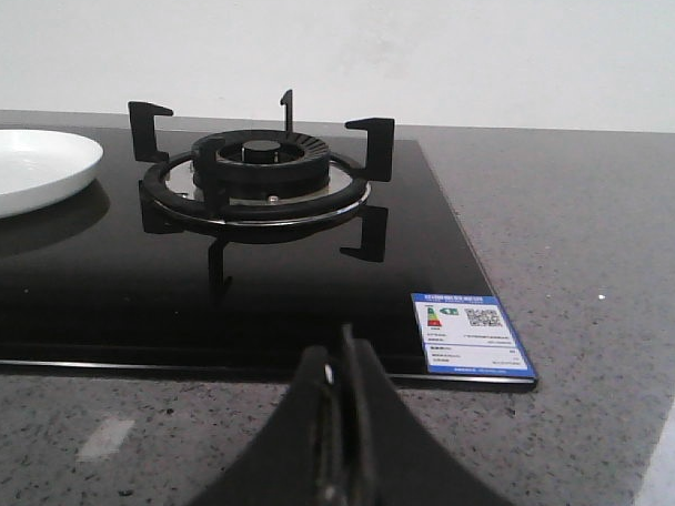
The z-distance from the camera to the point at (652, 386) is 24.9 cm.
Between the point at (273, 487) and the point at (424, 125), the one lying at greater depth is the point at (424, 125).
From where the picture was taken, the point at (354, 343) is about 11.5 cm away.
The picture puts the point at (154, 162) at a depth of 45.7 cm.
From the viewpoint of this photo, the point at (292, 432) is 8.1 cm away.
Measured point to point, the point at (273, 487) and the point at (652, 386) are 23.6 cm apart.
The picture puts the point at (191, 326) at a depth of 26.4 cm.
